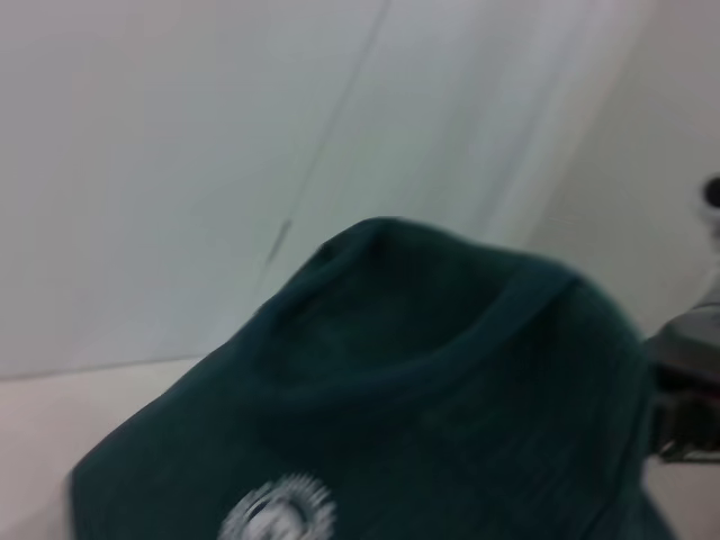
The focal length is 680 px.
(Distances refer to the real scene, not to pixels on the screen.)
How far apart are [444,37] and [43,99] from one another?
0.46 m

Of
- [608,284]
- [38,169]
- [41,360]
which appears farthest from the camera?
[608,284]

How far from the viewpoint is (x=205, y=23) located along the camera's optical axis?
1.446ft

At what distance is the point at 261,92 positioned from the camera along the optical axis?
1.702ft

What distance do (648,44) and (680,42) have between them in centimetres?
6.3

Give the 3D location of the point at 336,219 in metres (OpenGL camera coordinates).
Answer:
(-0.017, 0.056, -0.718)

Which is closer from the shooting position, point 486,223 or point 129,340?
point 129,340

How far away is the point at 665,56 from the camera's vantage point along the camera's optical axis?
1.49m

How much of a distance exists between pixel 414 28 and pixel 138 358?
39.6cm

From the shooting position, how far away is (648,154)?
1.50m

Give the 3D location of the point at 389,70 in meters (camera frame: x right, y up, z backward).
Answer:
(0.036, 0.194, -0.659)

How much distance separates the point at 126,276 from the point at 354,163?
28.0 centimetres

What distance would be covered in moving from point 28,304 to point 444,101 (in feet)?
1.73

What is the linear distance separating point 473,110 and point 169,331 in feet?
1.68

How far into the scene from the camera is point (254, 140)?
21.20 inches

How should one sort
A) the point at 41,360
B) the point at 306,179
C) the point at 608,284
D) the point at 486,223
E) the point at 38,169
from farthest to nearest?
the point at 608,284 → the point at 486,223 → the point at 306,179 → the point at 41,360 → the point at 38,169

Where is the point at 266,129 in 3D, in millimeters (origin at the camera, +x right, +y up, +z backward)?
(-69, 114, -544)

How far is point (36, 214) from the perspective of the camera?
0.41 meters

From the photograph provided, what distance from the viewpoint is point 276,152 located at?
0.57 metres

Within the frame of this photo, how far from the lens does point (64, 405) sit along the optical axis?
461 millimetres

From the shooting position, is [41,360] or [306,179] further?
[306,179]

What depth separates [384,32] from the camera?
0.62m

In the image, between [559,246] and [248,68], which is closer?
[248,68]
